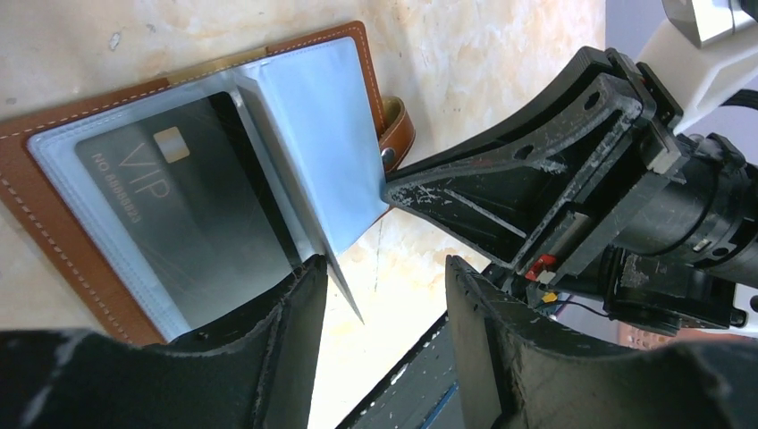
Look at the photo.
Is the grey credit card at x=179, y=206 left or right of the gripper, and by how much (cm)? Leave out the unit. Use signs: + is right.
-7.5

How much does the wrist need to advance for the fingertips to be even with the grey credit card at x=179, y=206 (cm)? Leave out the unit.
1.1

